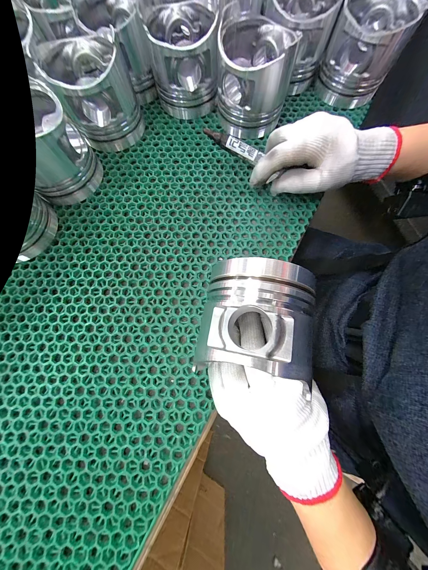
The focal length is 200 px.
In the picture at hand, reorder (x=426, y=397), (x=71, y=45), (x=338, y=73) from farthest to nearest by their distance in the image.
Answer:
(x=338, y=73)
(x=71, y=45)
(x=426, y=397)

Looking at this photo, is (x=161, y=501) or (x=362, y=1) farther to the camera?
(x=362, y=1)

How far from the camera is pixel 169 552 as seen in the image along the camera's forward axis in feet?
1.33

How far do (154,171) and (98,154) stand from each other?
0.09m

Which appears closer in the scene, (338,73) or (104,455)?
(104,455)

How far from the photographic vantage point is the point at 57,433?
0.19 meters

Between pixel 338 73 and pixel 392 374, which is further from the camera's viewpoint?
pixel 338 73

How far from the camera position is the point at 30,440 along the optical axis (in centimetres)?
18.8

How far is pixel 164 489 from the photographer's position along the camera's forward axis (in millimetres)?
177

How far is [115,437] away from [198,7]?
0.49 metres

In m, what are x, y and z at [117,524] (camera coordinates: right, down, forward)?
(-0.085, 0.210, 0.171)

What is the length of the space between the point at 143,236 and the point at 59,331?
14.1 centimetres

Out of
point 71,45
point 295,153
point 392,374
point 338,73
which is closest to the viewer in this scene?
point 392,374

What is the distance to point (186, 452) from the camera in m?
0.18

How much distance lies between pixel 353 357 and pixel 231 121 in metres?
0.35

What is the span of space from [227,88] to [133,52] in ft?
0.44

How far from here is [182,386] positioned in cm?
20.0

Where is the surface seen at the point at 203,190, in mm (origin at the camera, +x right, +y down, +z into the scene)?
(-14, -126, 259)

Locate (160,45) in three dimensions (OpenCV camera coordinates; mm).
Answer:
(-59, -267, 218)

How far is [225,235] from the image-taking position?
0.804 ft

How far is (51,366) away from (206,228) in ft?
0.75

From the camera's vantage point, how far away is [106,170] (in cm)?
26.8

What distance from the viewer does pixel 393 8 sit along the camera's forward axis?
0.790 ft
